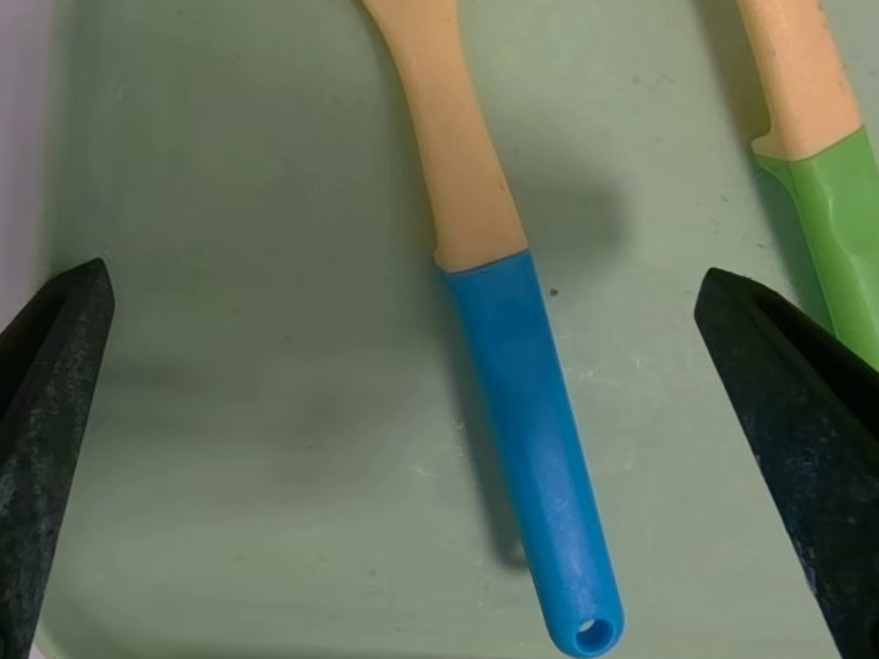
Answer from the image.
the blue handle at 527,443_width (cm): 1.4
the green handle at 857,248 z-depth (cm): 13.7
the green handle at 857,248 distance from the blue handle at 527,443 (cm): 6.8
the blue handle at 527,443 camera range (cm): 13.3
